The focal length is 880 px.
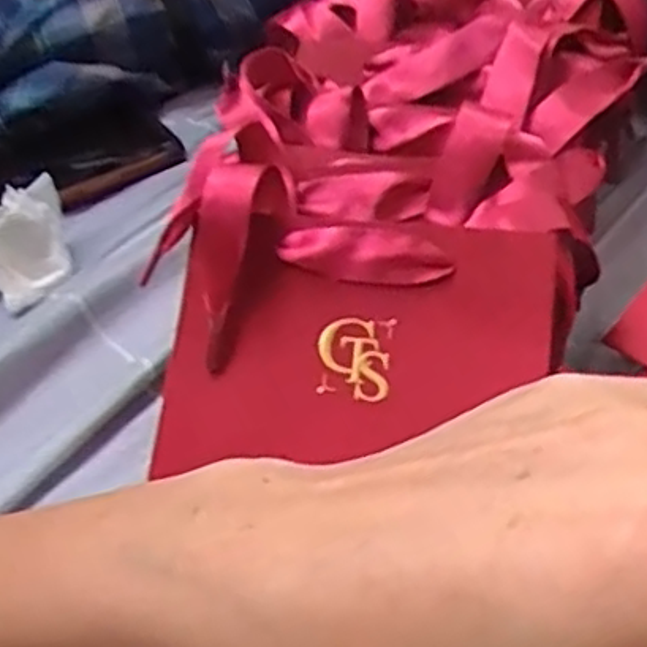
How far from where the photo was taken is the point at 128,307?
0.416 m

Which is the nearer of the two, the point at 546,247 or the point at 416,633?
the point at 416,633

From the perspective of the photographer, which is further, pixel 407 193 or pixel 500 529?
pixel 407 193

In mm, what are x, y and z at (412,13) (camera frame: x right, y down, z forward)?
(46, -160, 451)

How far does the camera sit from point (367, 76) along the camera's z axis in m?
0.420

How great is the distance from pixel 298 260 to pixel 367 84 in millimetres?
126

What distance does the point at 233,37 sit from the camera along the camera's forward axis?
538mm

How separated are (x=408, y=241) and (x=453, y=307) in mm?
30

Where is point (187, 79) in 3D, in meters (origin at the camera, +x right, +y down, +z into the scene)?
(-0.085, -0.152, 0.549)

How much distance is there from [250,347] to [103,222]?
6.91 inches

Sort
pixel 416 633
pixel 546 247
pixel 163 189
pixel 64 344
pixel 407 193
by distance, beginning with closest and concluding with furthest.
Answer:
pixel 416 633 → pixel 546 247 → pixel 407 193 → pixel 64 344 → pixel 163 189

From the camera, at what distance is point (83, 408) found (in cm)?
38.4

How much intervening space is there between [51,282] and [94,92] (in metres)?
0.171

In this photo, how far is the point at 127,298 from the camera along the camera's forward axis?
1.370 feet

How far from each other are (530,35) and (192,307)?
0.192m

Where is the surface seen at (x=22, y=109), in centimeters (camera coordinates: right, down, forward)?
(-17.3, -12.3, 50.8)

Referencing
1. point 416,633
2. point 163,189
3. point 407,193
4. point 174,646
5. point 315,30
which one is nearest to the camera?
point 416,633

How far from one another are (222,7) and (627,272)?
0.932 feet

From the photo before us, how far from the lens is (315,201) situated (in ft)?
1.177

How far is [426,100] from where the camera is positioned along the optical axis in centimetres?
40.7

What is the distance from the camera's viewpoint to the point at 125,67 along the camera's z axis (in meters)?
0.531

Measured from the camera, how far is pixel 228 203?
1.093 ft

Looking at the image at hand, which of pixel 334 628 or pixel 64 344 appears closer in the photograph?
pixel 334 628
